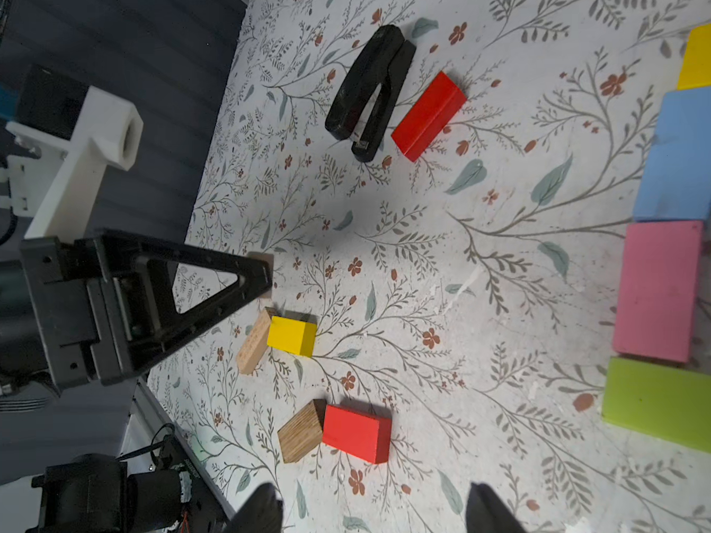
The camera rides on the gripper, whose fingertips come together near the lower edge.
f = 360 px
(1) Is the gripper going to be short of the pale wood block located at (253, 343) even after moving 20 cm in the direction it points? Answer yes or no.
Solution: yes
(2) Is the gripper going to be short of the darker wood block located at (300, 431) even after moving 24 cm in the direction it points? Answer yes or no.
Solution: no
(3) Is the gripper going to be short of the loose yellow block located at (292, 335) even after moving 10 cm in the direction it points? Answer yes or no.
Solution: yes
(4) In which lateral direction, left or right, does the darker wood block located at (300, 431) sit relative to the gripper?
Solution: left
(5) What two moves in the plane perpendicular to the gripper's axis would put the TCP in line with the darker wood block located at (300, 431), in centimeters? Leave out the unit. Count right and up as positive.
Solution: -7, -15
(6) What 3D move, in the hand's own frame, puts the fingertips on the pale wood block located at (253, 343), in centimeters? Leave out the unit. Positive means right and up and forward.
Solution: -14, -13, 27
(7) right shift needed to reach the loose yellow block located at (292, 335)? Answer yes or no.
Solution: no
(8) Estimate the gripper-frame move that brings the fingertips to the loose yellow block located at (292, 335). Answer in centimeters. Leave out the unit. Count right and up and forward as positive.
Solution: -8, -10, 23
